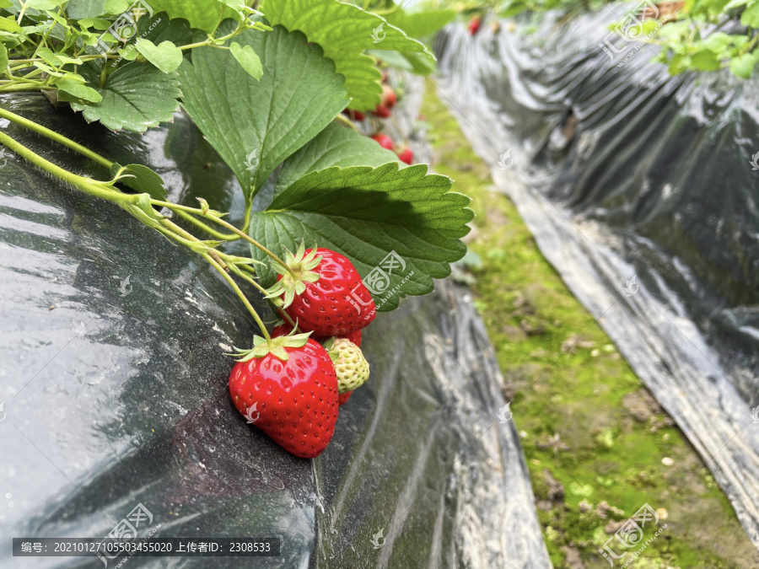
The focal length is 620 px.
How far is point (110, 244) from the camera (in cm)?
20.6
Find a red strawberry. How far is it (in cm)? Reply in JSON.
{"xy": [287, 393], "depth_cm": 19.1}
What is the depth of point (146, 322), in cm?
19.7
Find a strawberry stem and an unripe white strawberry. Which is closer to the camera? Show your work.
Strawberry stem: at (224, 225), depth ~ 18.6 cm
Unripe white strawberry: at (347, 363), depth ~ 21.7 cm
Comparison: 18.6 < 21.7
Answer: strawberry stem
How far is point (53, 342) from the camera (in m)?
0.18
